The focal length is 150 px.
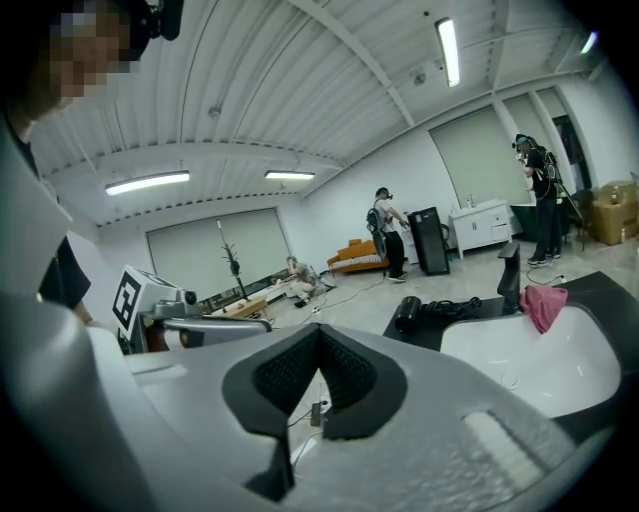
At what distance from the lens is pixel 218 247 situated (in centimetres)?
327.5

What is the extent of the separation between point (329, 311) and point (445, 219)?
9.436ft

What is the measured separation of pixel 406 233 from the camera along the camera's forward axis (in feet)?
9.377

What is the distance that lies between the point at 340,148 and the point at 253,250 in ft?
10.834

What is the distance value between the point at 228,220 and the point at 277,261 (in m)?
1.744

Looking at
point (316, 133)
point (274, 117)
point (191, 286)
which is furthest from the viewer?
point (191, 286)

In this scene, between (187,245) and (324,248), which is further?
(324,248)

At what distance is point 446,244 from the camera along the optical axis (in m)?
2.395

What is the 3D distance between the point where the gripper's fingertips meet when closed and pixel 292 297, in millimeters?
3807

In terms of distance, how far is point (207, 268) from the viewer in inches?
119.96

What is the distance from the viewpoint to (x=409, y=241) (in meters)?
2.851

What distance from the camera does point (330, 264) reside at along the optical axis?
4251 mm

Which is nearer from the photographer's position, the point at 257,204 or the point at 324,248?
the point at 257,204

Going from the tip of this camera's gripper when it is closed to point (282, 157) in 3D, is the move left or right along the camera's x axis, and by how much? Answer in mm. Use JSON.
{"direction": "left", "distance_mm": 647}

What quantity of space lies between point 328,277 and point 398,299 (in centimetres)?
260.1

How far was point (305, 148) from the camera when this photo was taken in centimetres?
256.4

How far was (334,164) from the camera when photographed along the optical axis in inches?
129.85

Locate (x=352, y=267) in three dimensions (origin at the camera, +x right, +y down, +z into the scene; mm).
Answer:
(829, 419, 3727)

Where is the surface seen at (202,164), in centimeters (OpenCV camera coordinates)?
(-187.8, -137.6, 185.1)

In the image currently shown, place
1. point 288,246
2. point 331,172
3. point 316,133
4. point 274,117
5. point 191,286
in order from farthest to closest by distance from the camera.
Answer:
point 288,246 > point 331,172 > point 191,286 > point 316,133 > point 274,117

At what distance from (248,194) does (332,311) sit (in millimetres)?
3458

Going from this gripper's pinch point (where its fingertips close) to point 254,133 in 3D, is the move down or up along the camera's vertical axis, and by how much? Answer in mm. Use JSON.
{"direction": "up", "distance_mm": 1733}

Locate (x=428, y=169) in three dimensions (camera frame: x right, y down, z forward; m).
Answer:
(2.217, -1.656, 2.466)

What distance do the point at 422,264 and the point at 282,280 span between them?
11.208 feet

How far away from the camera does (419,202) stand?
9.082 feet

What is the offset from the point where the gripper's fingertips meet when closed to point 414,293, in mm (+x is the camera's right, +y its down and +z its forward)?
(1324, 540, 1750)

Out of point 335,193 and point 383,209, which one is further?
point 335,193
